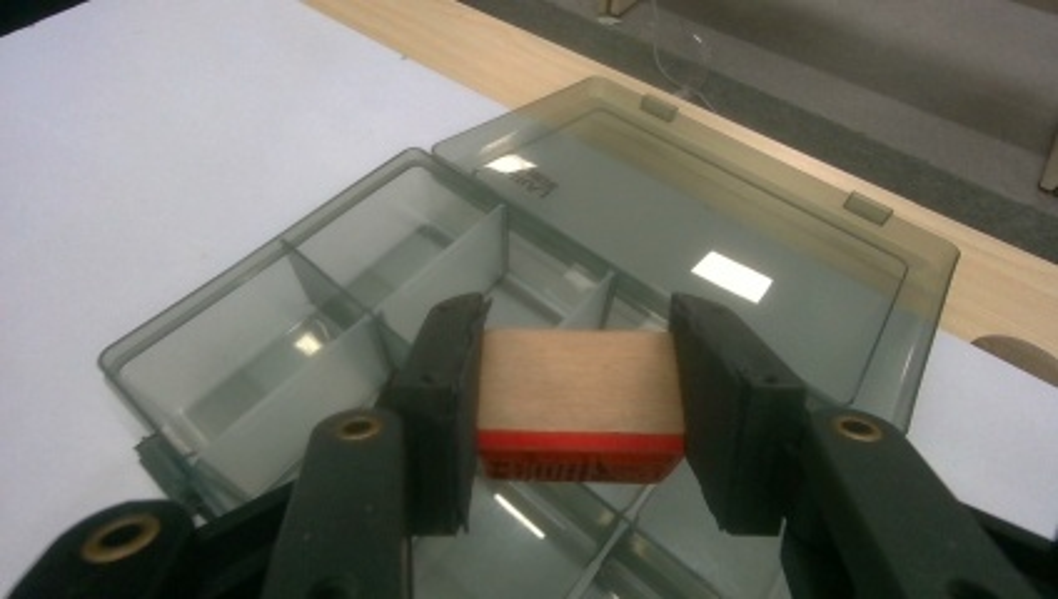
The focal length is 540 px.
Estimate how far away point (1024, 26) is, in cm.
170.1
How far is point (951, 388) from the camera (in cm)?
20.9
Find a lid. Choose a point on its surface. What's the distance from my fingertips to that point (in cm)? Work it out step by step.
Where the fingertips would meet: at (571, 331), depth ~ 11.2 cm
Lid: at (707, 220), depth ~ 25.4 cm
Ahead = object depth - fingertip depth = 25.4 - 11.2 = 14.2 cm
Right of the fingertips ~ 7.5 cm
Down from the fingertips ~ -4.4 cm
Distance = sqrt(ahead**2 + right**2 + down**2) = sqrt(14.2**2 + 7.5**2 + (-4.4)**2) = 16.7 cm
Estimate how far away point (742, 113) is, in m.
1.395
